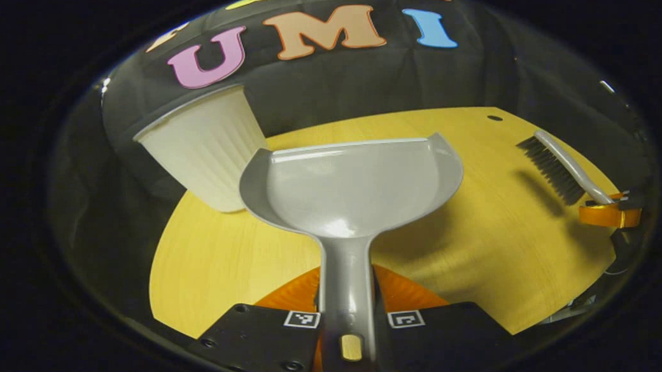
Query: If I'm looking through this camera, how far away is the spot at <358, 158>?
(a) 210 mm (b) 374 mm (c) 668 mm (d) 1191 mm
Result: (a) 210 mm
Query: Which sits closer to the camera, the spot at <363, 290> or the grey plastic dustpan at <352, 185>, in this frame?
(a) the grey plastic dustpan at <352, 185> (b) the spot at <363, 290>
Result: (b) the spot at <363, 290>
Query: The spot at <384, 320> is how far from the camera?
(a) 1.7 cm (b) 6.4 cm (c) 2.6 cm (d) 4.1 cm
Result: (b) 6.4 cm
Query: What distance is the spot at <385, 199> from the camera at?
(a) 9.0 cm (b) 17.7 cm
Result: (b) 17.7 cm
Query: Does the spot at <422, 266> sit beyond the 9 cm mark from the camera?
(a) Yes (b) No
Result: (a) Yes
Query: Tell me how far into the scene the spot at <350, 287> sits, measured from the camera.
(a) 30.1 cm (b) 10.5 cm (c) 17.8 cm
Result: (b) 10.5 cm
